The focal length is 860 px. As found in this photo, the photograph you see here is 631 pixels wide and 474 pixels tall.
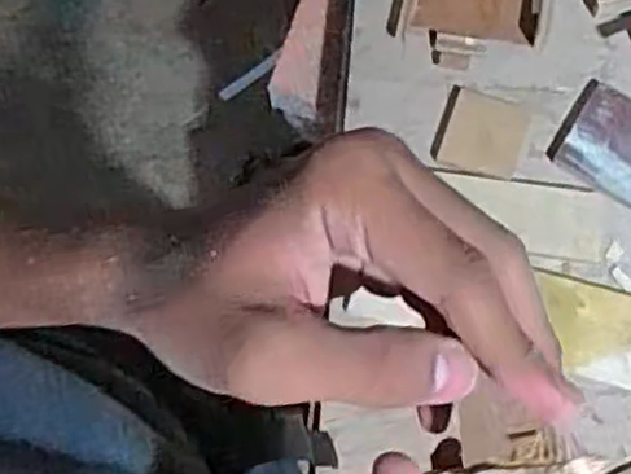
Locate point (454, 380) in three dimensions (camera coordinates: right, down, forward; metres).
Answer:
(0.040, 0.040, 0.244)

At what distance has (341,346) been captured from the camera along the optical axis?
0.232 m

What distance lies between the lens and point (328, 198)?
9.49 inches

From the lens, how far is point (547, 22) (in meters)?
0.794

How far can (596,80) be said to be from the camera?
2.589ft

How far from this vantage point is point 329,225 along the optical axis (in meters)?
0.241

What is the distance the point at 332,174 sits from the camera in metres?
0.241

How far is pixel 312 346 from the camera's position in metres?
0.232

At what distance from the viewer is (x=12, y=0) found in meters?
1.797

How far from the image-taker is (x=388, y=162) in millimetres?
242

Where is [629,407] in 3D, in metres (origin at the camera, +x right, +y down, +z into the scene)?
(0.277, 0.150, 0.744)
